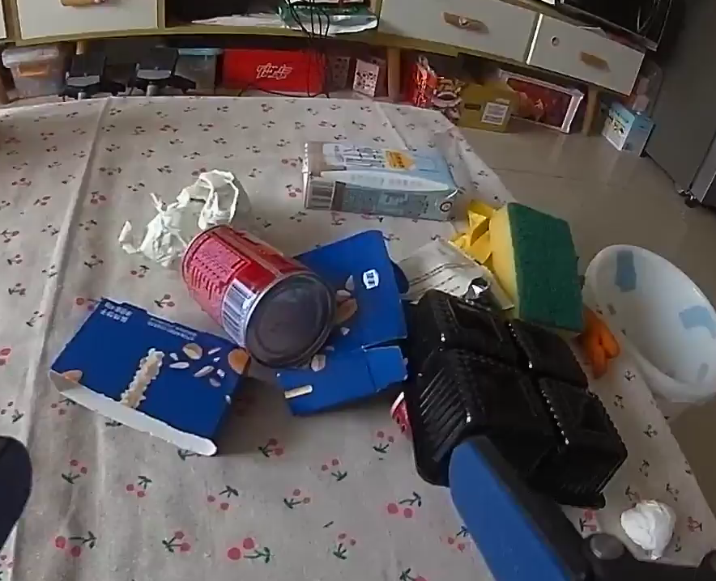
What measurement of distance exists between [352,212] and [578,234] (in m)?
0.877

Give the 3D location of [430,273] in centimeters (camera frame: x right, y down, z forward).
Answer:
(4.5, -1.1, 30.5)

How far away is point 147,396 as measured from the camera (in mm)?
215

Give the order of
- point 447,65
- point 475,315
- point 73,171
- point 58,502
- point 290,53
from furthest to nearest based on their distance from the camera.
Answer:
1. point 447,65
2. point 290,53
3. point 73,171
4. point 475,315
5. point 58,502

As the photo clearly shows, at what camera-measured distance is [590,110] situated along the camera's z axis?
5.029ft

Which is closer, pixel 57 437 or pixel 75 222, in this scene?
pixel 57 437

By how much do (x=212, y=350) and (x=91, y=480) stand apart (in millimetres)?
90

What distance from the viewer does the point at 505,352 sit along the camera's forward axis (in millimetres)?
237

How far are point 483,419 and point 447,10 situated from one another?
1.277m

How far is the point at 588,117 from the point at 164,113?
155.9 centimetres

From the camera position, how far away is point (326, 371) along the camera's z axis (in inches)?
9.70

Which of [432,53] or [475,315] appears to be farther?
[432,53]

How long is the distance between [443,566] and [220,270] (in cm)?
18.3

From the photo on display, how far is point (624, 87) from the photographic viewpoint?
4.706 ft

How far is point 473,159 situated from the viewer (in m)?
0.519

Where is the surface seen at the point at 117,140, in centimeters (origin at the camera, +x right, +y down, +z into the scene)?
(-21.2, -14.0, 40.0)

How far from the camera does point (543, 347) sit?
262mm

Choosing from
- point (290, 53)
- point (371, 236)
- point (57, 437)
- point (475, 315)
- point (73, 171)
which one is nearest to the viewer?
point (57, 437)

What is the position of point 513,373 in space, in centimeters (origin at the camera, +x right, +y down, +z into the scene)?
(7.3, 3.7, 22.1)

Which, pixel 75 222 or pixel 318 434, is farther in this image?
pixel 75 222

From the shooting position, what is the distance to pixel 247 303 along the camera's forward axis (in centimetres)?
21.9

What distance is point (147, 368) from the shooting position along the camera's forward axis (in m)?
0.226

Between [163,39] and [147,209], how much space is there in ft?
3.263
